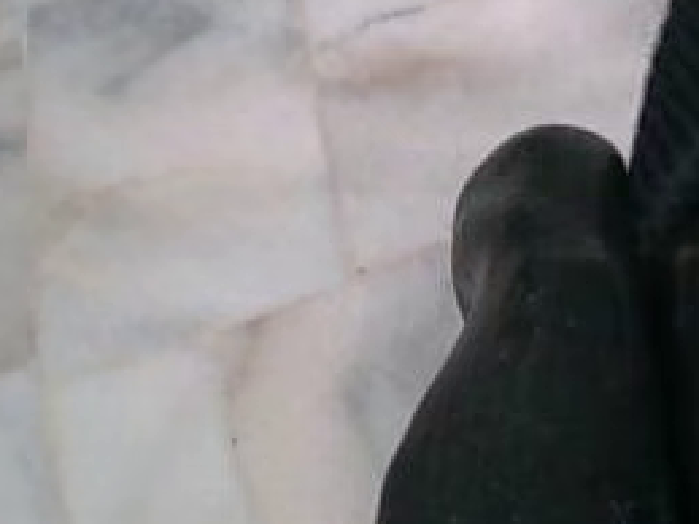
The estimated depth of pixel 381,109 from the camera is 812 mm.
The estimated depth of pixel 414,336 from the camera is 758 mm.
The estimated depth of pixel 271,284 from the camera is 813 mm.
The estimated depth of pixel 109,36 from the camera is 935 mm.
The estimated depth of pixel 4,387 from the camera is 884 mm.
The estimated depth of pixel 511,47 from the camera is 780 mm.
